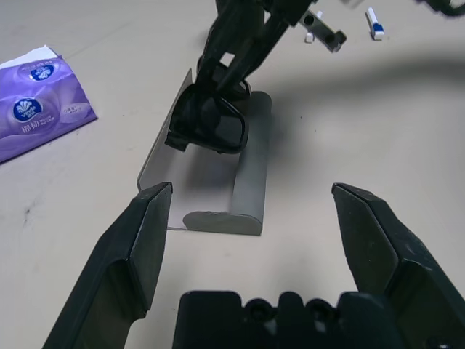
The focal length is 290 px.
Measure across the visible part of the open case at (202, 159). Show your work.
True span ≈ 9.2 cm
Edges: (148, 154), (267, 165)
Span in the image = √((267 − 148)² + (165 − 154)²) = 120 px
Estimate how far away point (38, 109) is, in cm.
28.8
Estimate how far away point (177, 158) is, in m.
0.270
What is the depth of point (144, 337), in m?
0.168
